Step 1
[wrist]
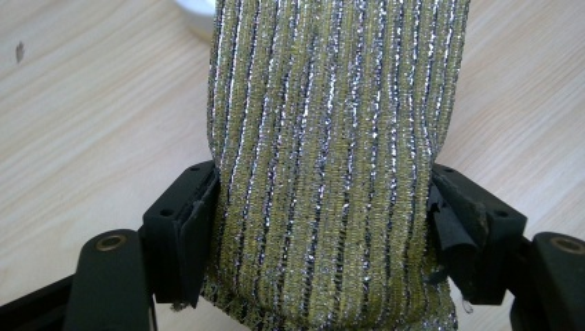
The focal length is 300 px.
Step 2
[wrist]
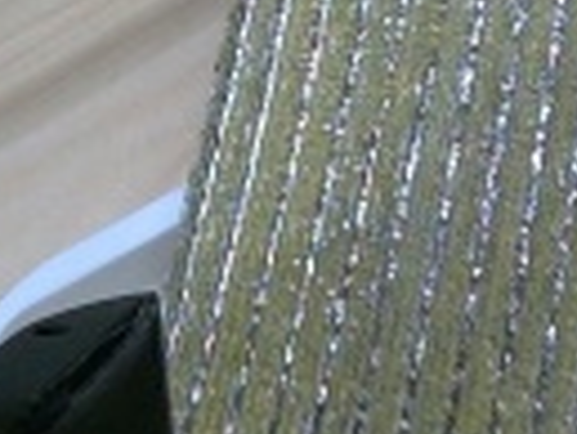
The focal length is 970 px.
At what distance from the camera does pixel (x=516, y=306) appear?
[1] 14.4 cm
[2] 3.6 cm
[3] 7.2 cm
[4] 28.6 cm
[1]
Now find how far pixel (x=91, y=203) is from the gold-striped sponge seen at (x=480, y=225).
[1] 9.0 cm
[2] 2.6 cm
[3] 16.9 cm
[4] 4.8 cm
[1]
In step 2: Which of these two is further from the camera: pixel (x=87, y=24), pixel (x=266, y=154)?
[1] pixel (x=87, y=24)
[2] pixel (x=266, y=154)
[1]
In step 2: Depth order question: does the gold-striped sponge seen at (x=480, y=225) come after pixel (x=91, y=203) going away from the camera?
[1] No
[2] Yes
[1]
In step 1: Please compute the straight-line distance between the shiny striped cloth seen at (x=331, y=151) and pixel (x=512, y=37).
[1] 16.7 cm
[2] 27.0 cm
[1]
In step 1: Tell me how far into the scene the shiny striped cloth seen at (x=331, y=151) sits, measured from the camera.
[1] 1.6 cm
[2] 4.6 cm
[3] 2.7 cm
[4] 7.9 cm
[4]
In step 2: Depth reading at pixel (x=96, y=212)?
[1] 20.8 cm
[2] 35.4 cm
[1]
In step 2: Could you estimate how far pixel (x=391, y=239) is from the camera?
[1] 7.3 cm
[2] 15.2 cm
[2]
